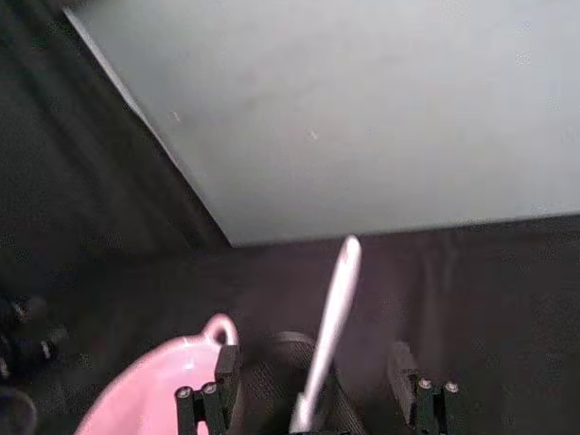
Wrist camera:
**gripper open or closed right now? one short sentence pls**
The gripper is open, with a clear gap between its two black fingers.

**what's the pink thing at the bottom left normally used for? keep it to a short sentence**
It looks like a bowl or basket with a looped handle, normally used for holding things.

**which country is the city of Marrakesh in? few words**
It's in Morocco

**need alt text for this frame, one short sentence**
Wrist camera view of a robot workspace with dark fabric, a pale panel and a few household items near the gripper.

**Relative to the camera, is the point at column 176, row 267 nearer than the spoon located at column 331, row 313?**
no

**How far does the point at column 47, row 280 lie from the point of view of this shot? (Unit: inches)**
34.3 inches.

